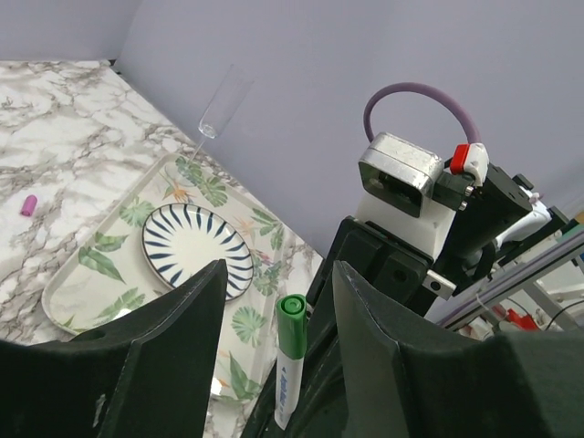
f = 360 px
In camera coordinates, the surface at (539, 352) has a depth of 0.03 m.
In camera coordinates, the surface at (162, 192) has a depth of 0.66 m.
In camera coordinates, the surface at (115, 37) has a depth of 0.83 m.
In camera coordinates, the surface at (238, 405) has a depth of 0.49 m.
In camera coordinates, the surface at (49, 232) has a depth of 0.48 m.
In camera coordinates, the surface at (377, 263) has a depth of 0.22 m.
